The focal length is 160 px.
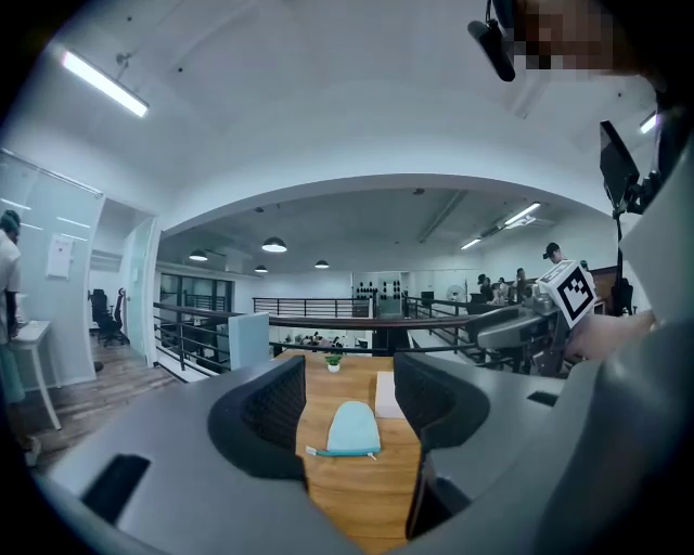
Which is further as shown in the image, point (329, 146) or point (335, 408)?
point (329, 146)

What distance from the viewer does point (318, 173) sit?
1279 mm

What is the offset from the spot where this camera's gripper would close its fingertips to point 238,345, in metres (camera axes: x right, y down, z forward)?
(-0.481, 0.242, 0.486)

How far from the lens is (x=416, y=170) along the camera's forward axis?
1146mm

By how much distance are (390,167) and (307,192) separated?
30.33 inches

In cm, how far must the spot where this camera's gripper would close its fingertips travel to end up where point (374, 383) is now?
75.3

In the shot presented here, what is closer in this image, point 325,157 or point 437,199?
point 325,157

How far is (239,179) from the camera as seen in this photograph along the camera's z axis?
1.462 m

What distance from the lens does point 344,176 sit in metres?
1.235

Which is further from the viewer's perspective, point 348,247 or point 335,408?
point 348,247

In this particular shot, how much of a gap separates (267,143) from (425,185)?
1.774m

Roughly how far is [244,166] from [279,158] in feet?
1.597

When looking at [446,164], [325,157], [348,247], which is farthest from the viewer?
[348,247]

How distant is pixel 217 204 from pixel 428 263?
6.266 metres

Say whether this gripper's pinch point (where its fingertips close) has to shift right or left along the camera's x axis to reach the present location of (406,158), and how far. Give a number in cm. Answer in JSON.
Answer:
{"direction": "right", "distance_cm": 47.9}

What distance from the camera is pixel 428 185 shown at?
126.8 cm

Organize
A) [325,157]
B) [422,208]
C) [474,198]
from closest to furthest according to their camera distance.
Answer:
[325,157], [474,198], [422,208]

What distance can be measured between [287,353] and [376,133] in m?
2.014

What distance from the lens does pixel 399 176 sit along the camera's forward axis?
1186 mm

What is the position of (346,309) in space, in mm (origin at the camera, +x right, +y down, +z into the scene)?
(-82, 1389, 6777)

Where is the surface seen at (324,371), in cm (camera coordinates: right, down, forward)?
(-12.8, 51.6, 81.4)

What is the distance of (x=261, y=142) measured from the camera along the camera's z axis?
1.481 metres

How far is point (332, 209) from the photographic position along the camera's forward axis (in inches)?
158.93

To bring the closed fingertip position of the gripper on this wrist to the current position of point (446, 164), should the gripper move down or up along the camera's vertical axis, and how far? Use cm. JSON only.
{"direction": "up", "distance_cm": 101.1}

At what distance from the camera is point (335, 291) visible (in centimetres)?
664.7

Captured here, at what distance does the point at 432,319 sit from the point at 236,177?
2383 millimetres

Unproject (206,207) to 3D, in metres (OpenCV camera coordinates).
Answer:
(-1.700, -0.828, 1.521)
